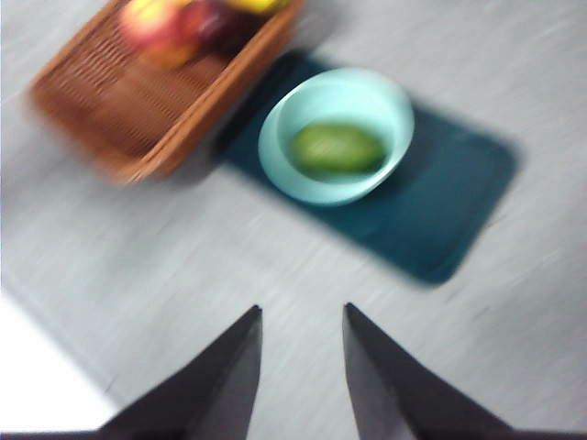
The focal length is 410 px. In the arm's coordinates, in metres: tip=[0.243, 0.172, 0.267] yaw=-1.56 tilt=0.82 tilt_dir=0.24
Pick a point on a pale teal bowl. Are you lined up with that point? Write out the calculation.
Pale teal bowl: at (390, 110)
Where the gripper would land if lowered straight down: (367, 372)
Error right in the picture ≈ 0.037 m
Error up in the picture ≈ 0.207 m
Picture right, in the arm's axes = (cos(yaw), sin(yaw)) = (cos(-1.56), sin(-1.56)) = (0.011, -1.000)
Picture up, in the arm's axes = (-sin(yaw), cos(yaw)) = (1.000, 0.011)
Move = error right * picture right + error up * picture up = 0.037 * (0.011, -1.000) + 0.207 * (1.000, 0.011) = (0.207, -0.035) m
New position = tip + move = (0.243, 0.172) + (0.207, -0.035) = (0.450, 0.137) m
Length of the move = sqrt(0.207^2 + (-0.035)^2) = 0.210 m
Lined up (within 0.02 m)? 0.210 >= 0.02, so no
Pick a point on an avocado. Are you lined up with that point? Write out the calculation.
Avocado: at (337, 149)
Where the gripper would land if lowered straight down: (367, 372)
Error right in the picture ≈ -0.010 m
Error up in the picture ≈ 0.176 m
Picture right, in the arm's axes = (cos(yaw), sin(yaw)) = (cos(-1.56), sin(-1.56)) = (0.011, -1.000)
Picture up, in the arm's axes = (-sin(yaw), cos(yaw)) = (1.000, 0.011)
Move = error right * picture right + error up * picture up = -0.010 * (0.011, -1.000) + 0.176 * (1.000, 0.011) = (0.176, 0.012) m
New position = tip + move = (0.243, 0.172) + (0.176, 0.012) = (0.419, 0.184) m
Length of the move = sqrt(0.176^2 + 0.012^2) = 0.176 m
Lined up (within 0.02 m)? 0.176 >= 0.02, so no
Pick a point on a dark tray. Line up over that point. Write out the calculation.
Dark tray: at (459, 203)
Where the gripper would land if lowered straight down: (367, 372)
Error right in the picture ≈ 0.091 m
Error up in the picture ≈ 0.141 m
Picture right, in the arm's axes = (cos(yaw), sin(yaw)) = (cos(-1.56), sin(-1.56)) = (0.011, -1.000)
Picture up, in the arm's axes = (-sin(yaw), cos(yaw)) = (1.000, 0.011)
Move = error right * picture right + error up * picture up = 0.091 * (0.011, -1.000) + 0.141 * (1.000, 0.011) = (0.142, -0.089) m
New position = tip + move = (0.243, 0.172) + (0.142, -0.089) = (0.385, 0.083) m
Length of the move = sqrt(0.142^2 + (-0.089)^2) = 0.168 m
Lined up before moving (within 0.02 m)? 0.168 >= 0.02, so no
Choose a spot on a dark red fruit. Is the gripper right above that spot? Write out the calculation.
Dark red fruit: at (213, 22)
Where the gripper would land if lowered straight down: (367, 372)
Error right in the picture ≈ -0.133 m
Error up in the picture ≈ 0.339 m
Picture right, in the arm's axes = (cos(yaw), sin(yaw)) = (cos(-1.56), sin(-1.56)) = (0.011, -1.000)
Picture up, in the arm's axes = (-sin(yaw), cos(yaw)) = (1.000, 0.011)
Move = error right * picture right + error up * picture up = -0.133 * (0.011, -1.000) + 0.339 * (1.000, 0.011) = (0.338, 0.137) m
New position = tip + move = (0.243, 0.172) + (0.338, 0.137) = (0.581, 0.309) m
Length of the move = sqrt(0.338^2 + 0.137^2) = 0.365 m
Lined up (within 0.02 m)? 0.365 >= 0.02, so no
